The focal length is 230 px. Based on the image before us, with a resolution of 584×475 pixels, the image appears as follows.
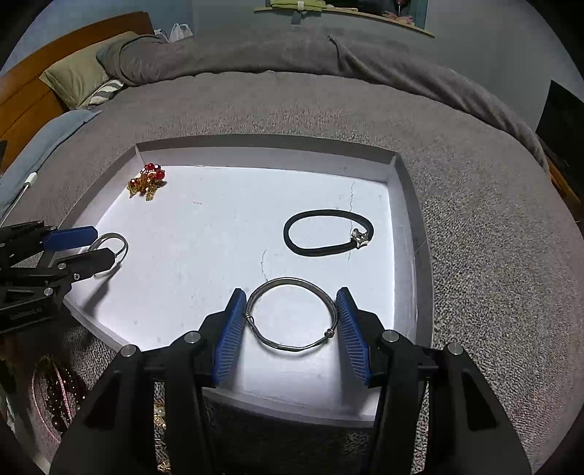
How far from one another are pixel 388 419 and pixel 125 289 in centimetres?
17.5

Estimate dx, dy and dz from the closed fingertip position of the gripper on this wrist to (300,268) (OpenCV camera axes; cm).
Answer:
(0.6, -1.8, 1.1)

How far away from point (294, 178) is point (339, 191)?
0.043 m

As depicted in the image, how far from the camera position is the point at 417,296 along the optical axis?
0.338 feet

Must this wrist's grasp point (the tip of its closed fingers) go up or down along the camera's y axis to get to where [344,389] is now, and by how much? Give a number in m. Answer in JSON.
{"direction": "down", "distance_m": 0.041}

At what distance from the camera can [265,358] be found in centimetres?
10.7

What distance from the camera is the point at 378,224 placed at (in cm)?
15.9

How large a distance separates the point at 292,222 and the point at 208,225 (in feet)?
0.212

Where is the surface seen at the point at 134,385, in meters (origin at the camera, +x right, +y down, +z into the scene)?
(-0.051, 0.048, 0.049)

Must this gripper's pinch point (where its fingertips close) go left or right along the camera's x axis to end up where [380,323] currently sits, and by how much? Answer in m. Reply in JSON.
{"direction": "right", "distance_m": 0.038}

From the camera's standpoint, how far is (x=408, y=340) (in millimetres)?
72

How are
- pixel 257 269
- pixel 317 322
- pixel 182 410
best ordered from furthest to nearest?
pixel 257 269
pixel 317 322
pixel 182 410

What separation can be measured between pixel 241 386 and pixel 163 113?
48.1 centimetres

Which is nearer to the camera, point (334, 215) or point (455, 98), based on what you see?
point (334, 215)

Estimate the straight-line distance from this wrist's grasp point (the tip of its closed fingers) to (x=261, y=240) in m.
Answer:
0.048

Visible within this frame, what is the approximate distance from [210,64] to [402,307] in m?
0.793

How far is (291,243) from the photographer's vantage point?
0.152 m

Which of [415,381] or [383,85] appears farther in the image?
[383,85]

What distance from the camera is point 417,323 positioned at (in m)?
0.094

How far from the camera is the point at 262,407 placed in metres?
0.089

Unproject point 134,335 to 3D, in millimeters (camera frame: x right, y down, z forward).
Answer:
(-102, 63, 112)

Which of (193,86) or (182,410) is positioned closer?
(182,410)

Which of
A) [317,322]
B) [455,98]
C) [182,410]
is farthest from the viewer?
[455,98]

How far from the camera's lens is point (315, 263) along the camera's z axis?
142mm

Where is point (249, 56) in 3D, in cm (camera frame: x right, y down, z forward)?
(-11.7, -54.2, 49.3)

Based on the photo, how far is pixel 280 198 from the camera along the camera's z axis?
0.590 feet

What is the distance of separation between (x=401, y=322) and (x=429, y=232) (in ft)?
0.286
